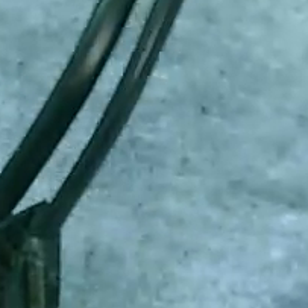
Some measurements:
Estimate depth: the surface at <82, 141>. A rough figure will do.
14 centimetres.
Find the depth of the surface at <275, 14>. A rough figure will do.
12 centimetres.
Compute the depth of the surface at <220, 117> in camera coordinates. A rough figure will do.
13 centimetres.
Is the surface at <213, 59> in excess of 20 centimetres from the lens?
No.
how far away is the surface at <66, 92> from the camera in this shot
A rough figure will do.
11 centimetres.
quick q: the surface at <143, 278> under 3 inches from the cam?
No.
